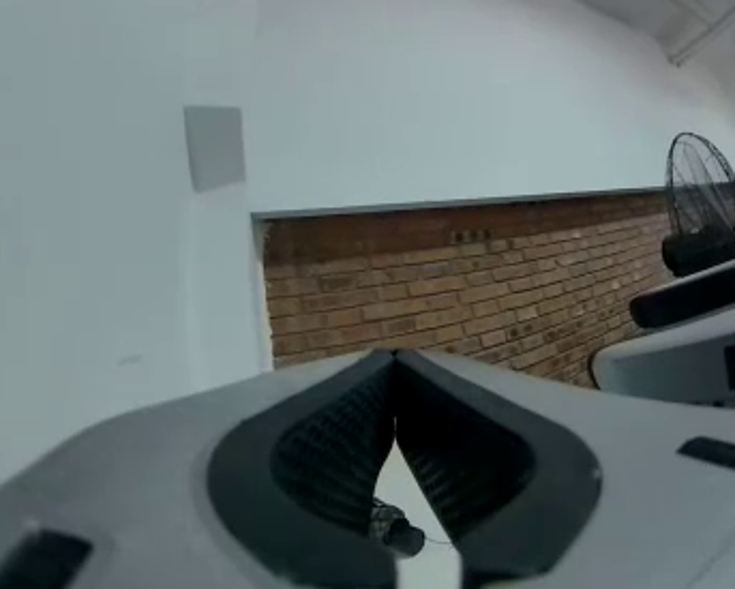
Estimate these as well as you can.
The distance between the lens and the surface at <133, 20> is 332 mm.
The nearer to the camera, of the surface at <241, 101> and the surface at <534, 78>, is the surface at <241, 101>.
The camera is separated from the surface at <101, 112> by 318 mm.
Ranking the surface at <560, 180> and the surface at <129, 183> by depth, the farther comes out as the surface at <560, 180>.
